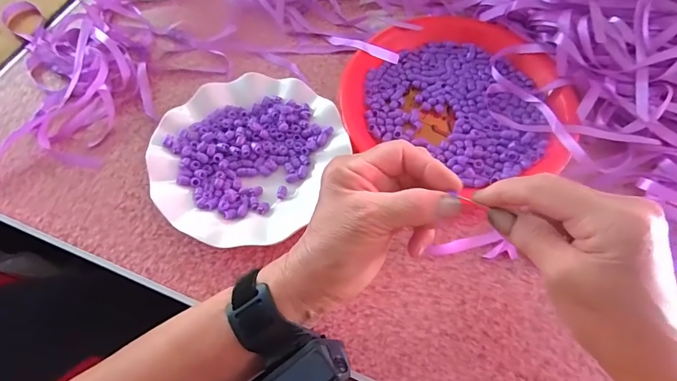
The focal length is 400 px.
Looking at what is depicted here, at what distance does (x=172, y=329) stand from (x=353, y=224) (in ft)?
0.51

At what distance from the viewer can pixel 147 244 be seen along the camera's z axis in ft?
1.17

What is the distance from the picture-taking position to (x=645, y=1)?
376 millimetres

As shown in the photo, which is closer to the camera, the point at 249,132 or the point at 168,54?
the point at 249,132

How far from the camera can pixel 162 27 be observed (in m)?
0.49

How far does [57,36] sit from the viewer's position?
0.48m

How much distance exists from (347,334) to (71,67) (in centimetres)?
40.9

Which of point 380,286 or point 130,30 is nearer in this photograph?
point 380,286

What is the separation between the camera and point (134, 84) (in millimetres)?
442

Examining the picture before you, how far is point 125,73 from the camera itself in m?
0.43

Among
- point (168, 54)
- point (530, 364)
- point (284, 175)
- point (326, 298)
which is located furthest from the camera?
point (168, 54)

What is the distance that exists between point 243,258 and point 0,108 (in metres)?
0.32

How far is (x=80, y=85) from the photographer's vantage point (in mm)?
438

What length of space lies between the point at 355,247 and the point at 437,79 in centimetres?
25.5

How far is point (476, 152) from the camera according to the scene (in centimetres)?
38.7

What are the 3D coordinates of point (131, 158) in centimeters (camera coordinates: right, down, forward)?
(-20.9, -3.2, 40.4)

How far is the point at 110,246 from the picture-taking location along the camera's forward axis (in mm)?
357

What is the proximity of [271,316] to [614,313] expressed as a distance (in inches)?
7.66

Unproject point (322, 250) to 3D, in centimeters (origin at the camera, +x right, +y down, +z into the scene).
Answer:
(-1.0, 3.8, 25.7)

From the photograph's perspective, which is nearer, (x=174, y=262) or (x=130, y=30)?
(x=174, y=262)

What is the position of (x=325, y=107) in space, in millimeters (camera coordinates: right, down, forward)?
(-13, -84, 400)

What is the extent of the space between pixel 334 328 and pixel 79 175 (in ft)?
0.95

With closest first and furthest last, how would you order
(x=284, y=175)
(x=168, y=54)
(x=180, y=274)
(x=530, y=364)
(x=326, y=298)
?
(x=326, y=298)
(x=530, y=364)
(x=180, y=274)
(x=284, y=175)
(x=168, y=54)
